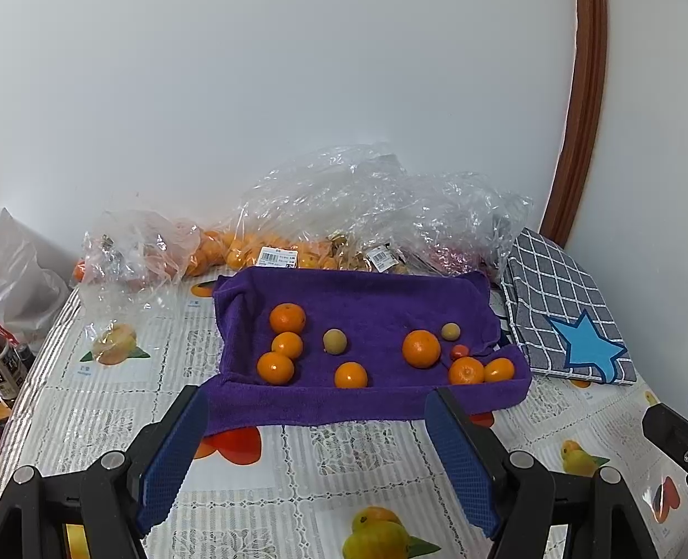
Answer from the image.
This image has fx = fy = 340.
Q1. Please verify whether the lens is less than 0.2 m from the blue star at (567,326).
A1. no

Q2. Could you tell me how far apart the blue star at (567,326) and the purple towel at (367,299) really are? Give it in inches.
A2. around 12.8 in

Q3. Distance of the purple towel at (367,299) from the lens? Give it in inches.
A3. around 18.6 in

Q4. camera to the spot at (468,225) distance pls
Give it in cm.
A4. around 50.8 cm

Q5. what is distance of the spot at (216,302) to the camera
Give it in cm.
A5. around 36.9 cm

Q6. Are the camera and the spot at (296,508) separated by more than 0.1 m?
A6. yes

